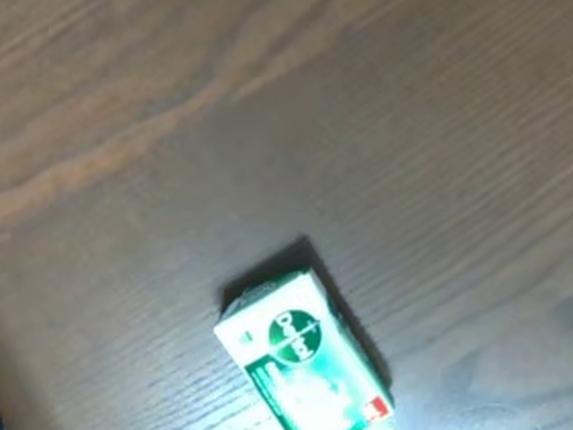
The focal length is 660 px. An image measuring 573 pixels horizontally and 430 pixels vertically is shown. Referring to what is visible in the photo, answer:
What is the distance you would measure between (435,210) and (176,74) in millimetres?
154

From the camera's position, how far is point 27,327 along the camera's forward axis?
1.201 ft

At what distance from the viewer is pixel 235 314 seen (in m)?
0.333

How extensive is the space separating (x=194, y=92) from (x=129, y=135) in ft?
0.136

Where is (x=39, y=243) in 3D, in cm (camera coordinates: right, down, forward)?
(-13.2, 1.5, 36.0)

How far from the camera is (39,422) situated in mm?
373

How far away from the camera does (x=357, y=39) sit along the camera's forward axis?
1.112ft

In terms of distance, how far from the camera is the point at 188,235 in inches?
14.01

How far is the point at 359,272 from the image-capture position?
355 mm

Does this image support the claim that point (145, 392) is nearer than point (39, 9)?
No

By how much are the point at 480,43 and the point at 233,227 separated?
16.1 centimetres

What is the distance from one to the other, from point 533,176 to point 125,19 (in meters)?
0.229

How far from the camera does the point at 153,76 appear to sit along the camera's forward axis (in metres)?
0.346

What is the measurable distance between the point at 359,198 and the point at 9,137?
189 millimetres

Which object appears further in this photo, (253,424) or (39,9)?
(253,424)

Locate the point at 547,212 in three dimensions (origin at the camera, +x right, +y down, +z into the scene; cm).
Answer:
(13.8, -0.1, 34.7)

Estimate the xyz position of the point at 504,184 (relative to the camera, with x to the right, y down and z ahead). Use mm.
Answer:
(115, -16, 346)

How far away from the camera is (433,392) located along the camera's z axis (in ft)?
1.187

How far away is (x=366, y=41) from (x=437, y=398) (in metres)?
0.195

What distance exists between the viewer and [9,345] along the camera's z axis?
368 mm
